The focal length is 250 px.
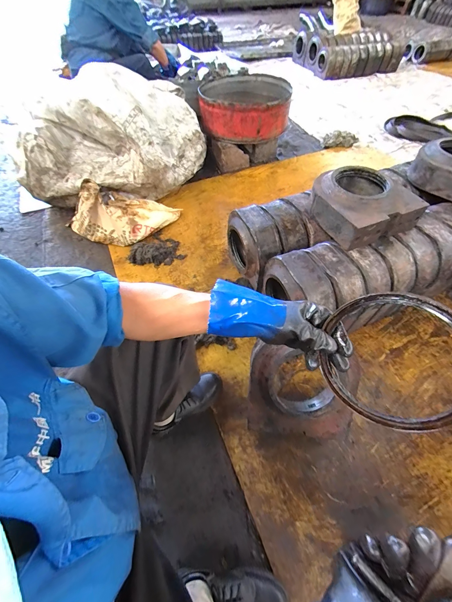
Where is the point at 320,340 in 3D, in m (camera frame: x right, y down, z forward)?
(0.144, 0.060, 0.389)

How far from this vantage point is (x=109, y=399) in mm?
466

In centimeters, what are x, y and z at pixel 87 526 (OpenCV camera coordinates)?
(-15.0, 24.4, 27.6)

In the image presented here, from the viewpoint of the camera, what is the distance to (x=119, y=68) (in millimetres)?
1187

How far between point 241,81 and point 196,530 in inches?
94.64

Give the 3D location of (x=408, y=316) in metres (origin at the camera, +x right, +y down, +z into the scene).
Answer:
(0.741, 0.064, 1.028)

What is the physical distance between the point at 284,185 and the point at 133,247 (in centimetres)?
102.6

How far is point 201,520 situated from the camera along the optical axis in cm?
66.8

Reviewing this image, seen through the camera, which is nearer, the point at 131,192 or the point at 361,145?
the point at 131,192

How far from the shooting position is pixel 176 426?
81.1cm

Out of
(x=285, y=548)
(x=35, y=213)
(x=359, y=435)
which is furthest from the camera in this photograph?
(x=35, y=213)

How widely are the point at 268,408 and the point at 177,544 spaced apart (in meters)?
0.401

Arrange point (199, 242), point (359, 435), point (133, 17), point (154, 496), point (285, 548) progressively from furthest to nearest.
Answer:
point (133, 17), point (199, 242), point (359, 435), point (154, 496), point (285, 548)

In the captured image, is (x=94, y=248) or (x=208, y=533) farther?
(x=94, y=248)

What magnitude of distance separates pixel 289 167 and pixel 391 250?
4.094 ft

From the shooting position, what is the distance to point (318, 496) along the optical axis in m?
0.669

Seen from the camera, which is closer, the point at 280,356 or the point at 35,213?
the point at 280,356

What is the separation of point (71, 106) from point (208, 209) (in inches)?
31.05

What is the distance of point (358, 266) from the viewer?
0.790m

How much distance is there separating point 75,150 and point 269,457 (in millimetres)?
1762

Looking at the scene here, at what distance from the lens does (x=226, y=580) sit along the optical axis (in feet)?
1.838

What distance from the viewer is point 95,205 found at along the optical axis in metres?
1.180

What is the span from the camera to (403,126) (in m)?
2.093
